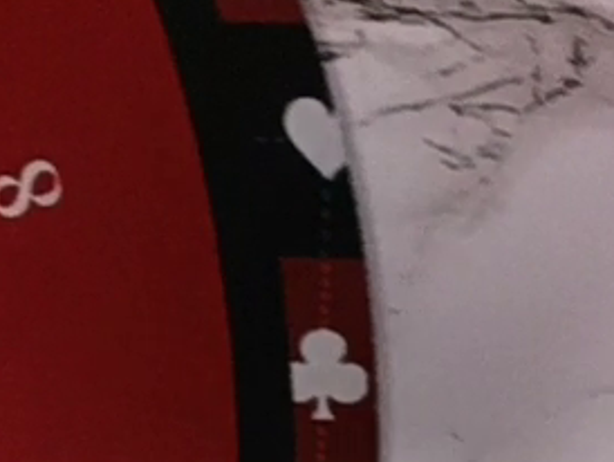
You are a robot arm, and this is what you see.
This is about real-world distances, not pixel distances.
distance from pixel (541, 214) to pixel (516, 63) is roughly 2.8 cm
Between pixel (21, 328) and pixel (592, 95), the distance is 11.6 cm.
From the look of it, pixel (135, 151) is 13.7 cm from the camera.
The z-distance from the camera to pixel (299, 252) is 13.7 cm.
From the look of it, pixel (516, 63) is 13.9 cm from the camera.
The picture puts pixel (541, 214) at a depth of 13.9 cm.
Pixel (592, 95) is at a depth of 13.9 cm.
